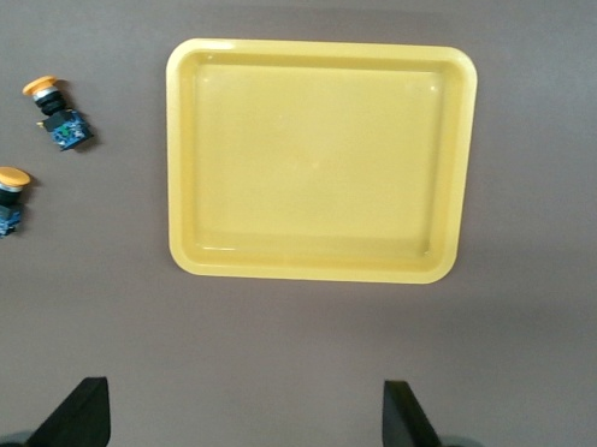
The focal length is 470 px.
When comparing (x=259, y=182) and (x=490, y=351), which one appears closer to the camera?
(x=259, y=182)

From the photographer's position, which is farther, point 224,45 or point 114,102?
point 114,102

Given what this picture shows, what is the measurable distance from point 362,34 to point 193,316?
1.286 feet

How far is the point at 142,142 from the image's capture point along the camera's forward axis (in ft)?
1.764

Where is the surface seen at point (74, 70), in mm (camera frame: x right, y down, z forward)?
(-256, -175, 519)

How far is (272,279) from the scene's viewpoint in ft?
1.884

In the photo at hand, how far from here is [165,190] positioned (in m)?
0.550

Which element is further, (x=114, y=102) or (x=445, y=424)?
(x=445, y=424)

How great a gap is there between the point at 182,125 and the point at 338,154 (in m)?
0.180

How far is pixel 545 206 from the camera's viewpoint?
0.557 m

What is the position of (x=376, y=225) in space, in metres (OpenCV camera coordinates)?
(0.092, 0.002, 0.562)

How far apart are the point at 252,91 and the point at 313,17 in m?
0.104

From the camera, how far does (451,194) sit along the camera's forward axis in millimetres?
528

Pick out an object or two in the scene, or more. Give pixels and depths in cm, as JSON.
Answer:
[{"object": "yellow tray", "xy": [321, 161], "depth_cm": 54.3}]

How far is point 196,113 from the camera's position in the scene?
0.528 metres

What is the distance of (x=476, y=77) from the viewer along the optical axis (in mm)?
500

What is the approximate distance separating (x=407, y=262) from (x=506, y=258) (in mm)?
121

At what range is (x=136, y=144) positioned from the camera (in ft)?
1.765
